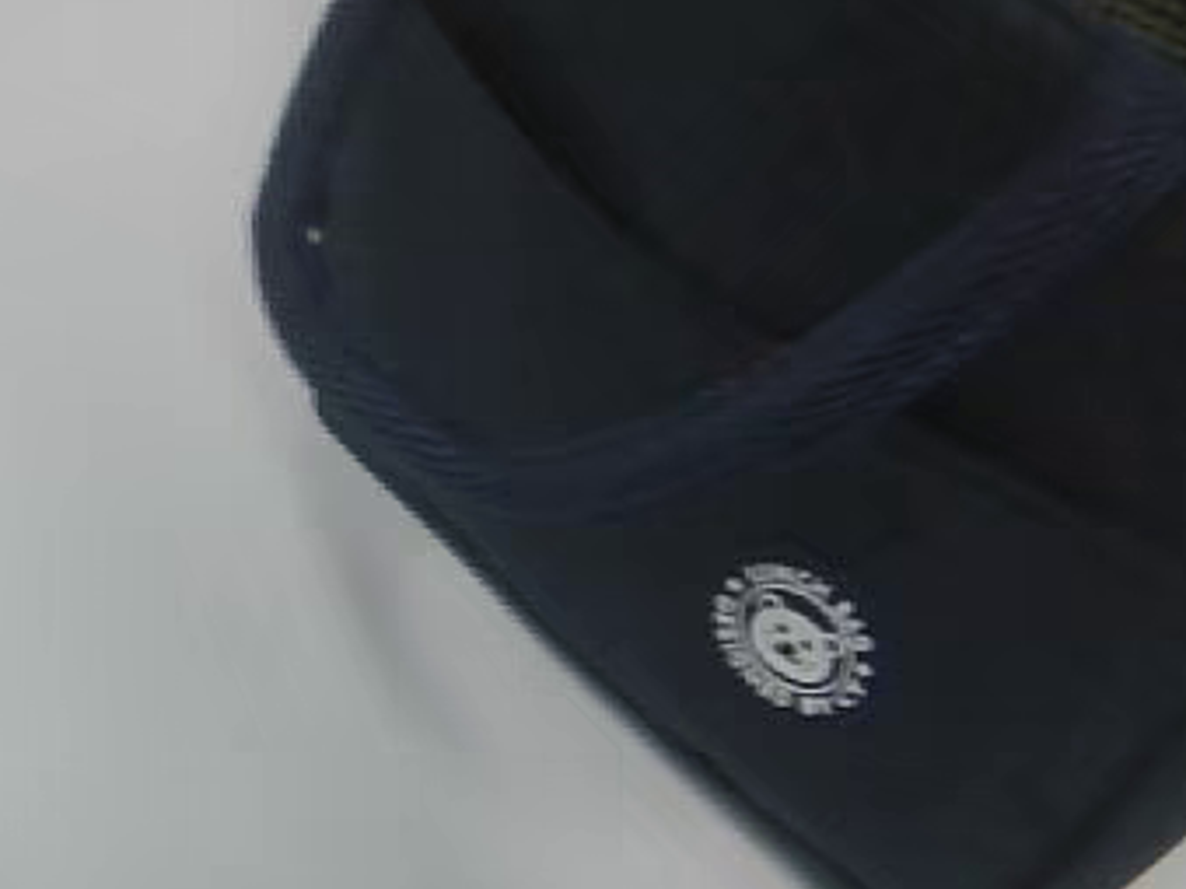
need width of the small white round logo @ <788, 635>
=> 0.032 meters
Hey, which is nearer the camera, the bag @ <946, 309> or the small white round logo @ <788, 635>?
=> the bag
